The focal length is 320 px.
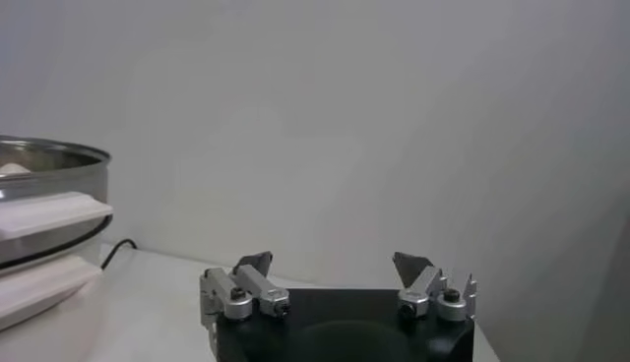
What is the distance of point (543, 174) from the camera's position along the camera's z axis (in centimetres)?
49.0

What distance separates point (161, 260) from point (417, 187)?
48.5cm

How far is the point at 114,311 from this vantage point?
0.444 metres

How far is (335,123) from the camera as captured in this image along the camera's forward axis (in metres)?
0.539

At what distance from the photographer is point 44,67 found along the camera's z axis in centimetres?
63.1

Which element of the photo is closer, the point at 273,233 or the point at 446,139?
the point at 446,139

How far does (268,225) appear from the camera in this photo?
1.922ft

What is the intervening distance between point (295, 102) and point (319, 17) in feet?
0.466

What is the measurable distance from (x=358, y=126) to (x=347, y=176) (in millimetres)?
85

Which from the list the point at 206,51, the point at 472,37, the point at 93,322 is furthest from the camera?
the point at 206,51

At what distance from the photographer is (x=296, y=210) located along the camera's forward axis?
1.876 ft

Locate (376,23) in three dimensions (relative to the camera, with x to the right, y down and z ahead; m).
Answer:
(0.092, -0.252, 0.507)

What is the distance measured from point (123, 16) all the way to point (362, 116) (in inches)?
18.96

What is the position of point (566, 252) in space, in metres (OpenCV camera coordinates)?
(0.388, 0.109, 0.500)

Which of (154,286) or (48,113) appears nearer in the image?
(154,286)

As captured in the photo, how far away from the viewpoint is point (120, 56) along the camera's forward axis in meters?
0.601

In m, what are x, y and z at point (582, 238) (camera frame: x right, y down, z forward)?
(0.407, 0.087, 0.493)

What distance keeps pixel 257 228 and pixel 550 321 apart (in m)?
0.515

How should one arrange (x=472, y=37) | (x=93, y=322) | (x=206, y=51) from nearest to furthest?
1. (x=93, y=322)
2. (x=472, y=37)
3. (x=206, y=51)

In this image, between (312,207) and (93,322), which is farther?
(312,207)

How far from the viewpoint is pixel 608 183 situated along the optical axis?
47.6 cm

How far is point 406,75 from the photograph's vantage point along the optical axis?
50.8 cm

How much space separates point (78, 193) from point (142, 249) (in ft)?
1.295
